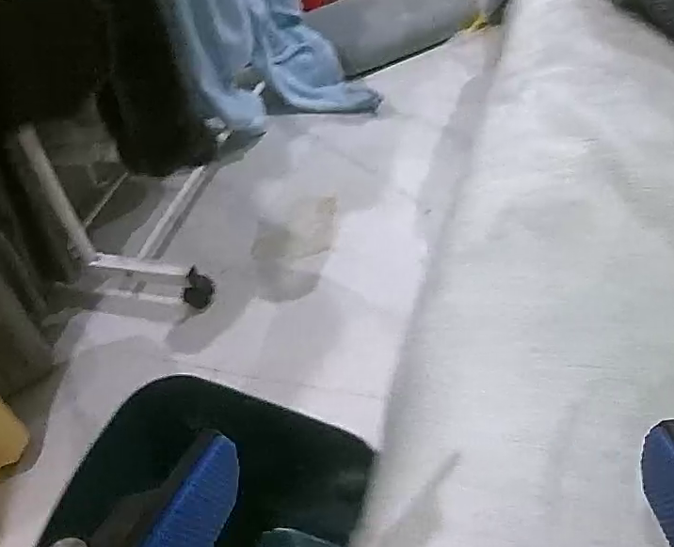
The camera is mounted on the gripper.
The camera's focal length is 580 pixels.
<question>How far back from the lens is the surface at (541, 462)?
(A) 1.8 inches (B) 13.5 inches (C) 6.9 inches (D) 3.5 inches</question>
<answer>C</answer>
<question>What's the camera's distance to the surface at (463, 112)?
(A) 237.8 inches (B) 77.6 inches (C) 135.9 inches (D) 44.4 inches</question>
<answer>D</answer>
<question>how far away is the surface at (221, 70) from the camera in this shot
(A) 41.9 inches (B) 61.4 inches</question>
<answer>A</answer>
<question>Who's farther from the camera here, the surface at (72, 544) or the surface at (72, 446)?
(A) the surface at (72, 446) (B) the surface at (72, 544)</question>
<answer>A</answer>
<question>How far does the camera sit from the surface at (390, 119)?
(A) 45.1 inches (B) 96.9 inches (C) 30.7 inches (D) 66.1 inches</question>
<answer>A</answer>
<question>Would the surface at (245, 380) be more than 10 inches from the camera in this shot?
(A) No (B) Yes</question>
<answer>B</answer>
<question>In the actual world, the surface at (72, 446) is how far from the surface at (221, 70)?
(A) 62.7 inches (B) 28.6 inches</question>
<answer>B</answer>
